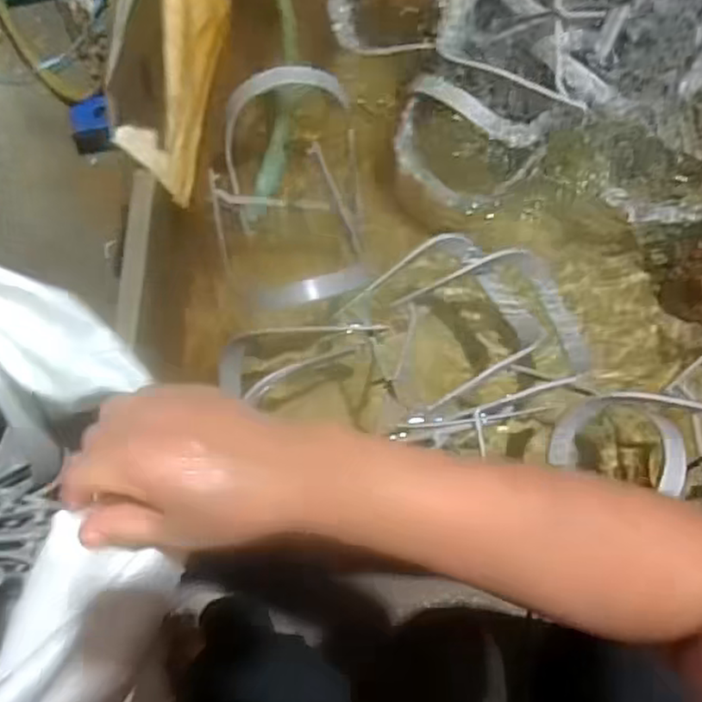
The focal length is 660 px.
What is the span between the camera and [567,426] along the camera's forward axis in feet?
2.364

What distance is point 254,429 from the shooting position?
307 millimetres

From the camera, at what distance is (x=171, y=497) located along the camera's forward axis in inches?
11.45

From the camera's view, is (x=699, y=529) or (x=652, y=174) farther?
(x=652, y=174)

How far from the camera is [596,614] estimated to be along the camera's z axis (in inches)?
10.58

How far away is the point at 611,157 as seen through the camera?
2.701 ft

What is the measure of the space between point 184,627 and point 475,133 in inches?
25.63

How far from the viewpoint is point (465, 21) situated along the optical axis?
2.846 ft

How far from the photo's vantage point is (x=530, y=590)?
0.283 meters

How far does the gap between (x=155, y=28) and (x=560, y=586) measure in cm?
68.5

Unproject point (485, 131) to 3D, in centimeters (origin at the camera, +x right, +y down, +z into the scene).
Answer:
(14.3, -23.0, 80.6)

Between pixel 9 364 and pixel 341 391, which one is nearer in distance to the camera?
pixel 9 364

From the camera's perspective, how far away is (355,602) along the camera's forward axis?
77.2 centimetres

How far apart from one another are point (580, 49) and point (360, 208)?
304 mm

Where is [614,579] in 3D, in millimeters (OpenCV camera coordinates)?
(107, 96, 268)

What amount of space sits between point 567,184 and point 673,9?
0.891 ft

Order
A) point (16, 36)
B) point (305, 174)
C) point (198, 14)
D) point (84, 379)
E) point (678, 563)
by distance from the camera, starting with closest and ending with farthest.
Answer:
point (678, 563)
point (84, 379)
point (198, 14)
point (305, 174)
point (16, 36)

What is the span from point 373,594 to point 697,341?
0.490m

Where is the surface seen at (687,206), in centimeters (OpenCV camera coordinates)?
(37.3, -14.8, 82.0)

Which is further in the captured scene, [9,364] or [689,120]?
[689,120]

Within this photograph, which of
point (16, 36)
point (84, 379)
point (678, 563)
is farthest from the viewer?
point (16, 36)

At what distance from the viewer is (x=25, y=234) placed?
976mm

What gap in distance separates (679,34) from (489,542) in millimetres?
788
